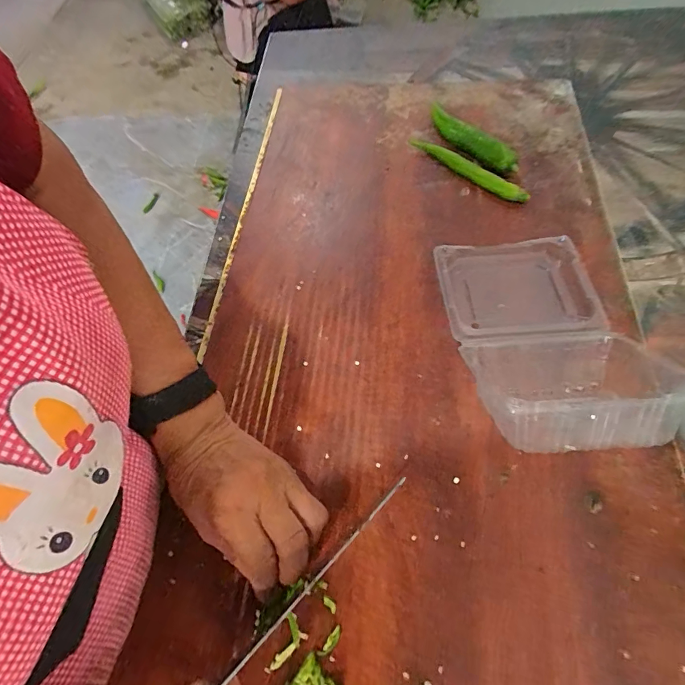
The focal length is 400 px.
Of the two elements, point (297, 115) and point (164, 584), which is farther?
point (297, 115)

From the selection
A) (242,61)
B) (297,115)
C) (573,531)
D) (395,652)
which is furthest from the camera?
(242,61)

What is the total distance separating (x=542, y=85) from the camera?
1.853 ft

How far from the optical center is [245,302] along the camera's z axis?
413mm

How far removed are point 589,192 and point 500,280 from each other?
0.171m

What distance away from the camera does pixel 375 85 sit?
56.6cm

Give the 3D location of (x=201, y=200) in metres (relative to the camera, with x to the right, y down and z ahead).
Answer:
(-0.541, -0.543, 1.546)

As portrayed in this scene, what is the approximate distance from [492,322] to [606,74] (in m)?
0.528

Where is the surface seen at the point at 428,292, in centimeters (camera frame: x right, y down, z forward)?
(8.7, -5.0, 41.0)

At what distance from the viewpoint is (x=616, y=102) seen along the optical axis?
22.50 inches

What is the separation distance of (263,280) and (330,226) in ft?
0.329

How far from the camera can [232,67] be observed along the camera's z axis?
1741 mm

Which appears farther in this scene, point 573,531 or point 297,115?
point 297,115

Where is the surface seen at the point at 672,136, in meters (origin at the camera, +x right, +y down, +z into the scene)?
(0.426, -0.266, 0.522)

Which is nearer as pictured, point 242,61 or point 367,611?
point 367,611

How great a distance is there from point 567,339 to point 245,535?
299 millimetres

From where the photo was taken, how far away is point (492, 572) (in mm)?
281

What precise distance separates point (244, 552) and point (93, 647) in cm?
8.8

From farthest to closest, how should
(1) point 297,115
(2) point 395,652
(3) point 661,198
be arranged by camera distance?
(1) point 297,115 → (3) point 661,198 → (2) point 395,652

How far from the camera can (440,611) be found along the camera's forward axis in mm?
273

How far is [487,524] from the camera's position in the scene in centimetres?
29.5

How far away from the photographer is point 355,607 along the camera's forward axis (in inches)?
10.91

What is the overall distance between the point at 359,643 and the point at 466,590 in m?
0.080
